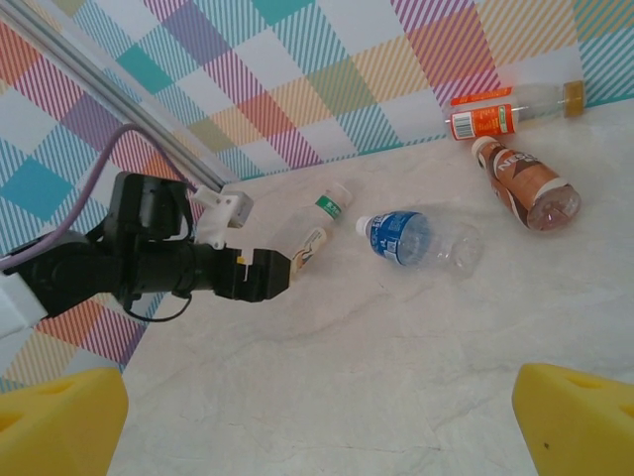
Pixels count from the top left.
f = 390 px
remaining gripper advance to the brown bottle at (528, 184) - 12.1 inches
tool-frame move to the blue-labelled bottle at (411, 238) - Right: 4.6 inches, down: 5.3 inches, forward: 13.9 inches
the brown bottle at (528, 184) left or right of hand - Right
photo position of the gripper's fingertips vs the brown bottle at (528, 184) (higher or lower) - Lower
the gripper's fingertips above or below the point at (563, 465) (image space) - Above
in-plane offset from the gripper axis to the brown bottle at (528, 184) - Right: 8.5 inches, down: 2.0 inches
